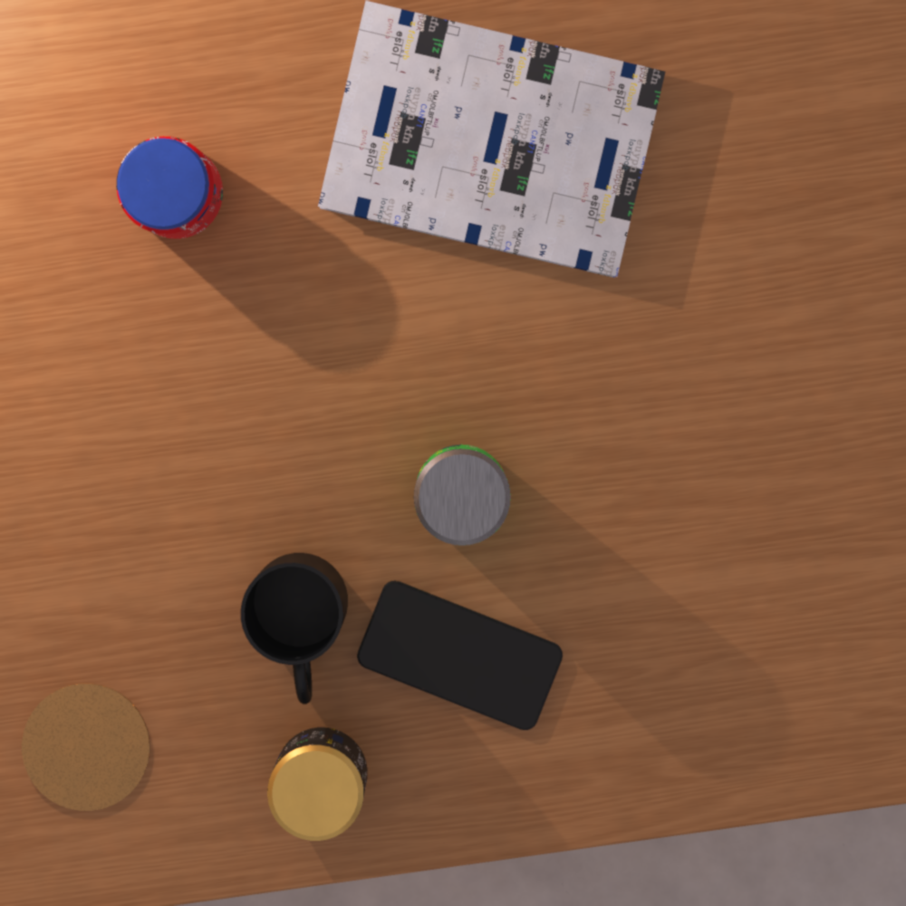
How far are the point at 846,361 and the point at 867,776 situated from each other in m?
0.335

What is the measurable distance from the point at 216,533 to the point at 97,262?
0.779 feet

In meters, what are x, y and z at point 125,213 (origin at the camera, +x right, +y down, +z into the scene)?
(-0.252, -0.184, 2.089)

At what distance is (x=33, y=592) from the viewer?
219.0 cm

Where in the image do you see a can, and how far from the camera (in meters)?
(461, 495), 2.077 meters

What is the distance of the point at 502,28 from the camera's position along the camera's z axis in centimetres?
217.4

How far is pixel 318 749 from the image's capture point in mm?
2085

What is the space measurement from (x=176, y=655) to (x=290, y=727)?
4.28 inches

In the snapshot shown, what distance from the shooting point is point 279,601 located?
7.172ft

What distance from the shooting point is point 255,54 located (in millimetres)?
2175

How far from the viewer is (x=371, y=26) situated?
7.039ft

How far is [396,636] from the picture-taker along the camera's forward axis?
7.162 ft

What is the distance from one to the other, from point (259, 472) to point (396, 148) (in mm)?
282

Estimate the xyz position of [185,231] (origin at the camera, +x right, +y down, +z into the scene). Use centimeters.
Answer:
(-20.7, -17.1, 210.4)

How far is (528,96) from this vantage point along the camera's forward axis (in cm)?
214.8
